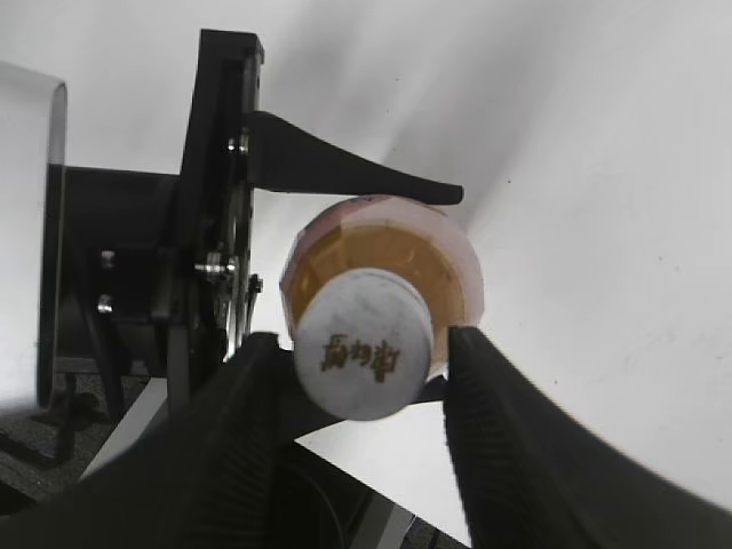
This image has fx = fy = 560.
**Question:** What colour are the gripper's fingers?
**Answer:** Black

**Question:** I'd like the distance from the camera to the cap located at [364, 358].
**Answer:** 10.7cm.

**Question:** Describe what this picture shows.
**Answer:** A bottle-like object with a round white top with brown markings sits among black gripper parts, above a pale surface.

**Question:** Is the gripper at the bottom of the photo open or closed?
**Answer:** Partly open, with a gap between its fingers

**Question:** Kindly provide the distance between the cap located at [364, 358] and the point at [520, 443].
**Answer:** 3.8cm.

